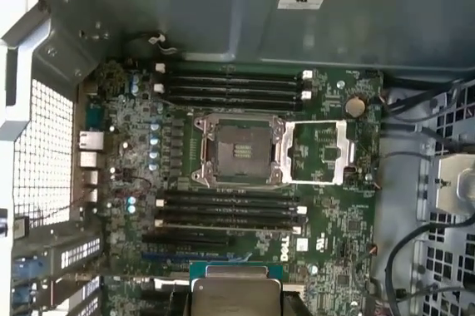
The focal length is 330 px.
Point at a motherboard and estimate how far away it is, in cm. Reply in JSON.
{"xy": [238, 161], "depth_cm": 34.4}
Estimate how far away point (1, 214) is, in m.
0.20
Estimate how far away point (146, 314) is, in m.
0.35
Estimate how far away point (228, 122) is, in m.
0.34
